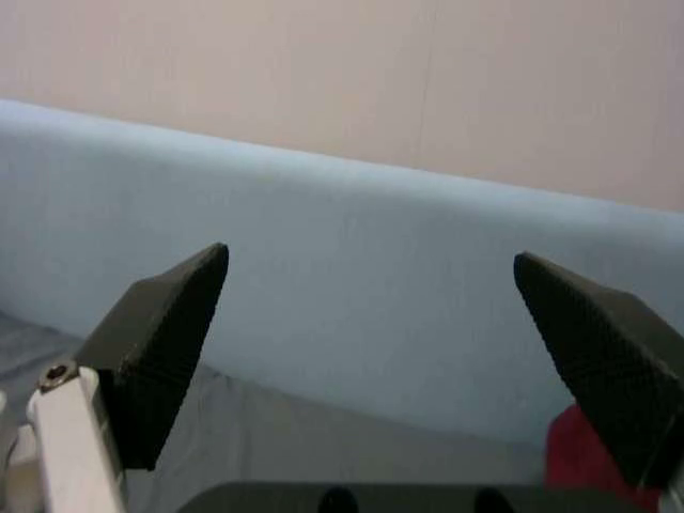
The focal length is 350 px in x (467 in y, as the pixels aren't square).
[request] Depth ordering question: the surface at column 642, row 468 in front of the surface at column 618, row 26 relative to the camera? Reply YES or NO.
[reply] YES
[request] How far does the surface at column 509, row 435 lie from the point of view of this shot in mm? Roughly is fine.
[reply] 695 mm
[request] Are the camera and the surface at column 53, row 333 less than 300 mm apart? Reply YES or NO.
[reply] NO
[request] If I drew a straight line from the surface at column 53, row 333 to the surface at column 642, row 468, how long would it be in mm? Roughly is fine.
[reply] 1020 mm
[request] How far is the surface at column 509, row 435 away from the surface at column 618, row 26 in mm? Roughly is fine.
[reply] 647 mm
[request] how far away is the surface at column 238, row 115 from the surface at column 562, row 124
Report lengths in mm. Roughly is fine.
[reply] 720 mm
[request] What's the depth to the surface at column 562, row 124 in mm? Roughly is fine.
[reply] 730 mm
[request] How far back from the lens is the surface at column 78, row 148 in mm? Roughly is fine.
[reply] 745 mm
